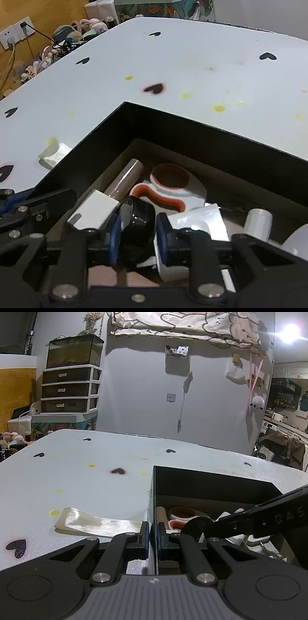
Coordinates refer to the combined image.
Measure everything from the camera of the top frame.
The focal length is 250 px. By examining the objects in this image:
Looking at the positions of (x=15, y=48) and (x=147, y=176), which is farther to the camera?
(x=15, y=48)

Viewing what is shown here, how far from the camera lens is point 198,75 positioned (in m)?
0.348

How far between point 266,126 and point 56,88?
352 millimetres

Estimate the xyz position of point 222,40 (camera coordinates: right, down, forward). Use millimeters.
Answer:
(129, -212, 417)

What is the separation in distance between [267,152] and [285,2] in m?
0.973

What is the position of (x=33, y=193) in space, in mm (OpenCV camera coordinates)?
(-88, 29, 166)

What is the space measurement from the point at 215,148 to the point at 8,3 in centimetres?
110.1

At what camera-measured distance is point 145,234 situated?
156 mm

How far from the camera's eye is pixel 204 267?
0.224 ft

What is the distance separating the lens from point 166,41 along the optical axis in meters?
0.453

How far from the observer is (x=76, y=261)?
6.9 cm

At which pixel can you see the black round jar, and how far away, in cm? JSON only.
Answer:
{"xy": [137, 224], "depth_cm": 15.4}

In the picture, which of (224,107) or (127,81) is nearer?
(224,107)

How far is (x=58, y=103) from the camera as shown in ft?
1.230

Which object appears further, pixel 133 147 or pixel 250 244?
pixel 133 147

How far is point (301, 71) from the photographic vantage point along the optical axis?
1.029 feet

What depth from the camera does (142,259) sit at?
0.532 ft

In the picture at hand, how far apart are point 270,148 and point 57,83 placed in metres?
0.403
